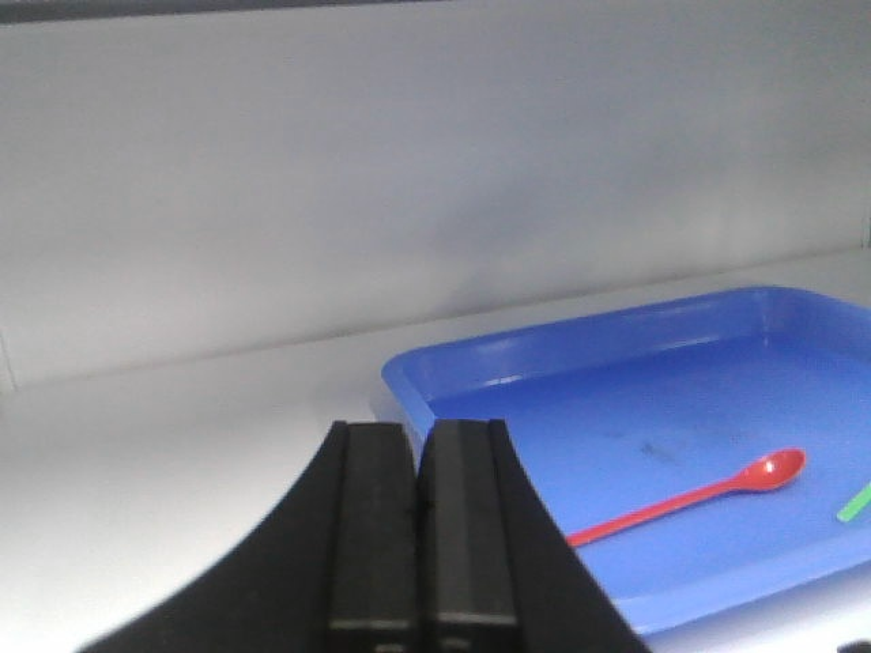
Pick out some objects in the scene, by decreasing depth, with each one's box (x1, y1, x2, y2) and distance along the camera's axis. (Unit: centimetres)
blue plastic tray: [384, 287, 871, 634], 40.3 cm
red spoon: [566, 449, 806, 547], 32.1 cm
green plastic utensil: [837, 483, 871, 522], 30.6 cm

